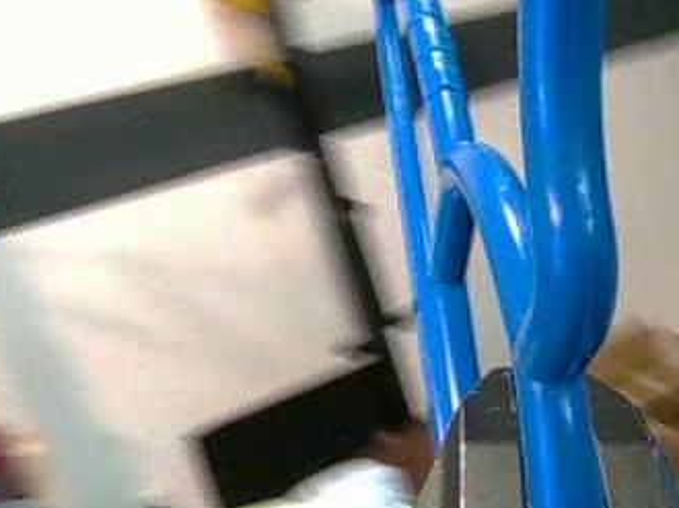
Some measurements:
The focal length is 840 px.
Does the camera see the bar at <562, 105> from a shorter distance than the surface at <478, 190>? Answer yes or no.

yes

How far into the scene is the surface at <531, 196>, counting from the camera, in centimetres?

It's 6.3 cm away.

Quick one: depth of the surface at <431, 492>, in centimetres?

Somewhere near 7.7 cm.

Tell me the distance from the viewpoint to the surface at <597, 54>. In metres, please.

Looks like 0.062 m.

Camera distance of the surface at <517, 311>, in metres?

That's 0.072 m.

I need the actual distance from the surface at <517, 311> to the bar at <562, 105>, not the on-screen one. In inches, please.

Close to 0.8 in.

